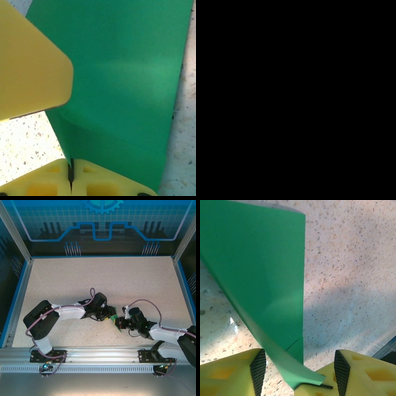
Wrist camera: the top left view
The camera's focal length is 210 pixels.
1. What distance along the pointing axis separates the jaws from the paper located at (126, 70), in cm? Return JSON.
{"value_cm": 4.7}
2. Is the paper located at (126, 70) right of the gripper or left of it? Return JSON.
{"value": "right"}
